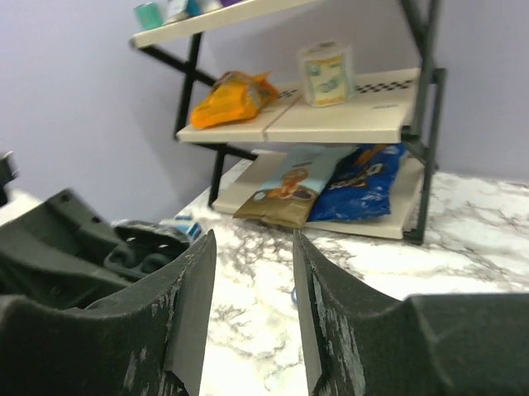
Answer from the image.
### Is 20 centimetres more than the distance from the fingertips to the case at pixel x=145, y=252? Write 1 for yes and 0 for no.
1

